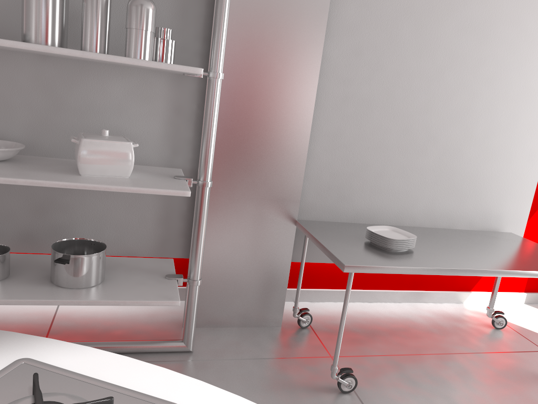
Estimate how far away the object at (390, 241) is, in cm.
245.1
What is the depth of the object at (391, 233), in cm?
244.7
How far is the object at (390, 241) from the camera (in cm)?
245.3
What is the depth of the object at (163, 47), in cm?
210.3
